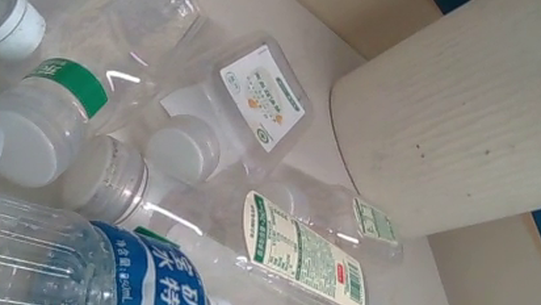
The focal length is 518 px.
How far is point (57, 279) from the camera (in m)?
0.167
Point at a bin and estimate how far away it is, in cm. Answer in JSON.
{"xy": [474, 118], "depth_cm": 47.0}
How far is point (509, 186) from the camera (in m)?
0.481
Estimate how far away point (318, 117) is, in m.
0.557
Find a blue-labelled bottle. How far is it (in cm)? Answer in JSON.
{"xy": [54, 303], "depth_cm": 16.5}
